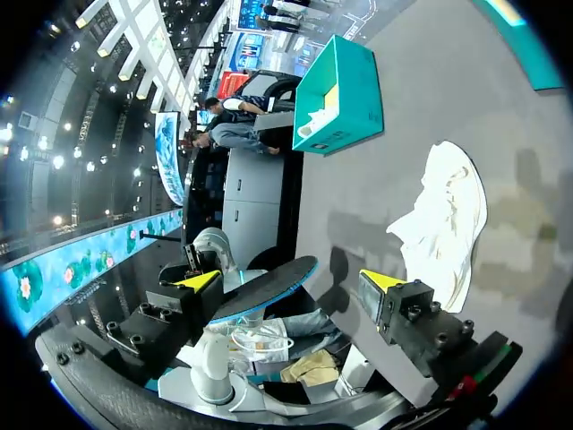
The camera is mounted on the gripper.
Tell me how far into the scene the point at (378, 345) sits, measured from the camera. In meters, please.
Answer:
0.350 m
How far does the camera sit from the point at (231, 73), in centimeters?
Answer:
529.8 cm
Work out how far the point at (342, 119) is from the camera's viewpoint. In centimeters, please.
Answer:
39.8 cm
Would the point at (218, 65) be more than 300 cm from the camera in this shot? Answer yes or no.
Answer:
yes
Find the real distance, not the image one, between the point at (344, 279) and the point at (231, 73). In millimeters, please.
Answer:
7205 mm
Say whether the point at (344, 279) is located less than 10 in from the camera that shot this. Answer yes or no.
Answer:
no
